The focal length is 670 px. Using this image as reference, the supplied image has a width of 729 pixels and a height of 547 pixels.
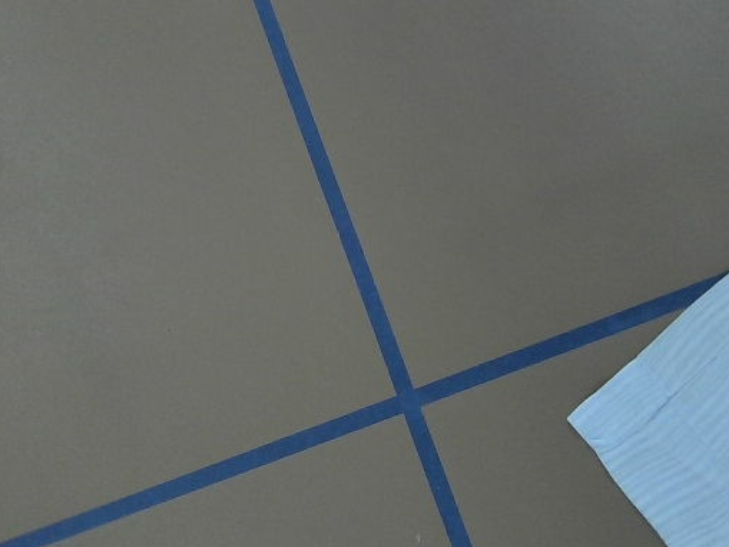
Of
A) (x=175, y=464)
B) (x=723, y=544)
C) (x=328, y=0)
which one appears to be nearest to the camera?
(x=723, y=544)

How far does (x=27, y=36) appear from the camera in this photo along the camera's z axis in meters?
0.440

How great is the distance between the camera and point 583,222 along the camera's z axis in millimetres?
370

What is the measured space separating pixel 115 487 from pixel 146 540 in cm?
3.4

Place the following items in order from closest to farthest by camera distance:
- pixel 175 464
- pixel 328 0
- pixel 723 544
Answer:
pixel 723 544 < pixel 175 464 < pixel 328 0

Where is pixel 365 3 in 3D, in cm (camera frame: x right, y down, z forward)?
(0.1, -16.8, 41.3)

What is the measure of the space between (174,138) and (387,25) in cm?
14.9

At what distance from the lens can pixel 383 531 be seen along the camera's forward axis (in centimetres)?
35.2

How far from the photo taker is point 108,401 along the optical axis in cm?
38.5

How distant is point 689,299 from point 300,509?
0.238 metres

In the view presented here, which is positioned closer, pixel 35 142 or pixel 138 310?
pixel 138 310

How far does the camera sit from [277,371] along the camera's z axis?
0.376 m

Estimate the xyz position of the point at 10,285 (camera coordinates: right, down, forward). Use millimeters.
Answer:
(-215, 7, 407)

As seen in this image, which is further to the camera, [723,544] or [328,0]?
[328,0]

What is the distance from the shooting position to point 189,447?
14.74 inches

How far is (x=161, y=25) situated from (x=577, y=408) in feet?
1.131

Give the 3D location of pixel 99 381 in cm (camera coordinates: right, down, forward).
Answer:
(-15.3, 6.3, 38.8)

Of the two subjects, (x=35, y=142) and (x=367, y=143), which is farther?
(x=35, y=142)

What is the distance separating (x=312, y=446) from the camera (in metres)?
0.366

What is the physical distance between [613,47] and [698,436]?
22.2 cm

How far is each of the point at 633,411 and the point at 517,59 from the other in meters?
0.211

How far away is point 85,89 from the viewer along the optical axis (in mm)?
427

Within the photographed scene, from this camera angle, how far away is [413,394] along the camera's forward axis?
1.195 ft
